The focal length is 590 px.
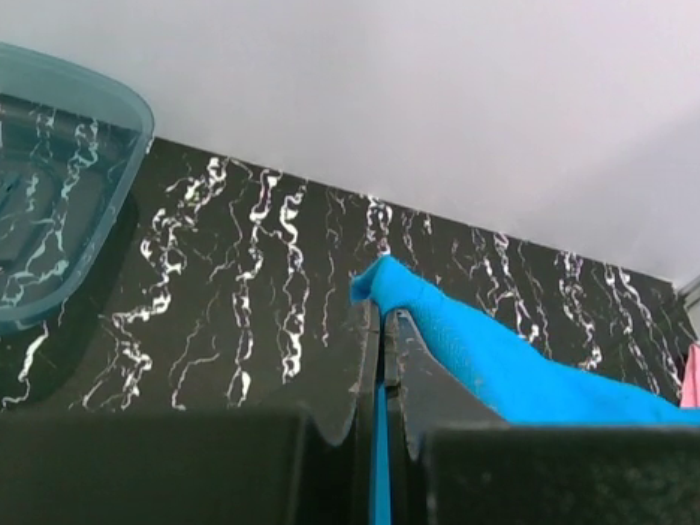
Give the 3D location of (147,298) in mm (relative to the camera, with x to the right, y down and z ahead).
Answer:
(-215, 38, 638)

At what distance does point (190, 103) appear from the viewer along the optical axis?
75.2 cm

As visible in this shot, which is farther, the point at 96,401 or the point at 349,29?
the point at 349,29

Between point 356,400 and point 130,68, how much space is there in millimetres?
727

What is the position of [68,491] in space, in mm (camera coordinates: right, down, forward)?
(-15, 12, 32)

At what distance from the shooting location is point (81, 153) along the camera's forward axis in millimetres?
728

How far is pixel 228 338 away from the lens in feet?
2.10

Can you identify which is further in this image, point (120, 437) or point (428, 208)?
point (428, 208)

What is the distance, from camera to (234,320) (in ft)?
2.16

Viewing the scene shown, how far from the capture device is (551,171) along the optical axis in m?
0.83

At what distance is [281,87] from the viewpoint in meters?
0.73

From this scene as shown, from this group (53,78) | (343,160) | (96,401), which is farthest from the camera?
(343,160)

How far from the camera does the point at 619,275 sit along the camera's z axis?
988 millimetres

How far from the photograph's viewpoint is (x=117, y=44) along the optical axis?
2.259 feet

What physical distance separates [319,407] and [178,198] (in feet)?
2.29

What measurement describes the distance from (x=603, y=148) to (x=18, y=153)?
0.75 meters

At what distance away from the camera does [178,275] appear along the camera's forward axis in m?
0.67

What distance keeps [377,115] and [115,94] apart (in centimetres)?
31.9

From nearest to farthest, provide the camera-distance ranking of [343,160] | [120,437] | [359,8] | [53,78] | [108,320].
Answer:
1. [120,437]
2. [108,320]
3. [359,8]
4. [53,78]
5. [343,160]

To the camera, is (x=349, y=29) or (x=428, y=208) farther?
(x=428, y=208)

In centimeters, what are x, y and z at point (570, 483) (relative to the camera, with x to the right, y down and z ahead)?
(1.3, 1.3, 3.5)

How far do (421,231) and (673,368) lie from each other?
1.498 ft

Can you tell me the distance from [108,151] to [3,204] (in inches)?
5.61
